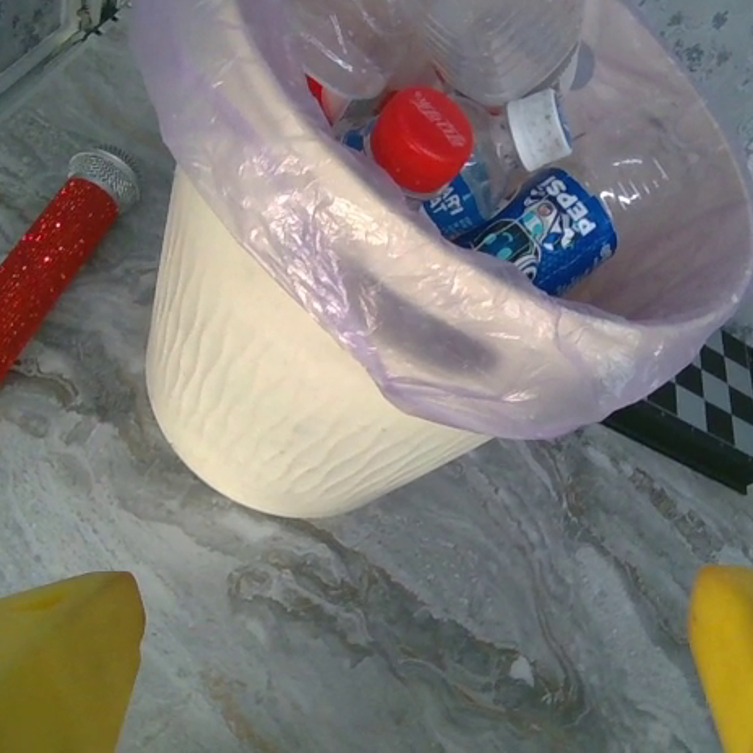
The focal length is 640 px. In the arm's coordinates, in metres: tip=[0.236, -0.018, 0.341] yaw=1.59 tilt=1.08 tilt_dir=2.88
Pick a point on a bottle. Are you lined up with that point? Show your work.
Bottle: pixel (520, 140)
Where the gripper would land, going straight down: (128, 715)
Gap right in the picture ≈ 0.079 m
Gap up in the picture ≈ 0.206 m
Picture right, in the arm's axes = (cos(yaw), sin(yaw)) = (cos(1.59), sin(1.59)) = (-0.019, 1.000)
Picture up, in the arm's axes = (-sin(yaw), cos(yaw)) = (-1.000, -0.019)
Move = gap right × picture right + gap up × picture up = 0.079 × (-0.019, 1.000) + 0.206 × (-1.000, -0.019) = (-0.208, 0.075) m
New position = tip + move = (0.236, -0.018) + (-0.208, 0.075) = (0.028, 0.057) m
Length of the move = √((-0.208)² + 0.075²) = 0.221 m
Lined up (within 0.02 m)? 0.221 ≥ 0.02, so no
